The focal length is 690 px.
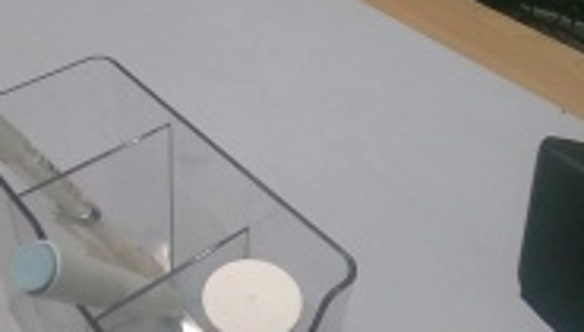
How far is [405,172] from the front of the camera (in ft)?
1.213

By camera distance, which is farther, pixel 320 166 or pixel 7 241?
pixel 320 166

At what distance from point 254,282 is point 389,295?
0.425 ft

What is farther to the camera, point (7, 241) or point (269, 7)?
point (269, 7)

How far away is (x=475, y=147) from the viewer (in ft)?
1.280

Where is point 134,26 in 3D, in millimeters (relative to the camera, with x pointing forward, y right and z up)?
(448, -106, 93)

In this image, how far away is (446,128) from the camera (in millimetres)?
400

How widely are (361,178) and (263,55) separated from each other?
0.119 m

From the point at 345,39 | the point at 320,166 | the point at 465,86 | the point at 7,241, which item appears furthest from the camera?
the point at 345,39

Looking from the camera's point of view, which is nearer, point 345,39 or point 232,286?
point 232,286

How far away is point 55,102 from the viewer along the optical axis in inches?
9.33

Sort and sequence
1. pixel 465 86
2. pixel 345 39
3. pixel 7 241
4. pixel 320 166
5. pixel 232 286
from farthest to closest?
1. pixel 345 39
2. pixel 465 86
3. pixel 320 166
4. pixel 7 241
5. pixel 232 286

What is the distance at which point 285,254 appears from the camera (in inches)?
8.11

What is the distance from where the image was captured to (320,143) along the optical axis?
1.241 feet

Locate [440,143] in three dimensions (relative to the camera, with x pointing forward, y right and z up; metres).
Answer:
(0.388, 0.078, 0.013)

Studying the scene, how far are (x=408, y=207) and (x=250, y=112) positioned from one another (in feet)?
0.341

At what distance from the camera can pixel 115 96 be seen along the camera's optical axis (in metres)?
0.244

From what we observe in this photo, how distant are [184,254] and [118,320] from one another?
58 mm

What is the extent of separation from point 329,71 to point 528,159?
0.403ft

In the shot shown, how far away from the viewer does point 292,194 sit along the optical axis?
34.7cm

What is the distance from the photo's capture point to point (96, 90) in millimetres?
245

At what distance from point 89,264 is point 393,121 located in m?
0.262

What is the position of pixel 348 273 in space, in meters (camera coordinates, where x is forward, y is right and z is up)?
(0.183, 0.014, -0.027)
